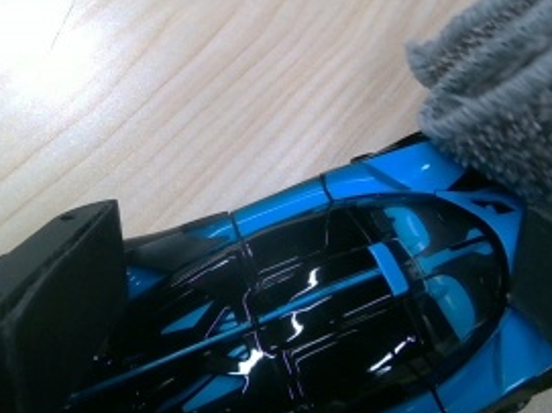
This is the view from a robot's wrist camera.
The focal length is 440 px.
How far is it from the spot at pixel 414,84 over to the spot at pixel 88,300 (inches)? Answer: 5.2
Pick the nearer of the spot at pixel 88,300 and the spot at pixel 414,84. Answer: spot at pixel 88,300
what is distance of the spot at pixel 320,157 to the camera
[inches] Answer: 5.7
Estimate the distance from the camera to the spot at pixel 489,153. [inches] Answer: 4.1
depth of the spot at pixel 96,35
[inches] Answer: 6.7
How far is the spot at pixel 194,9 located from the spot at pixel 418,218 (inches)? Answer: 5.1
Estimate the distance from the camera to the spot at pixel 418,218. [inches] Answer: 4.1
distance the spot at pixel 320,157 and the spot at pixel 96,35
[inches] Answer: 4.0
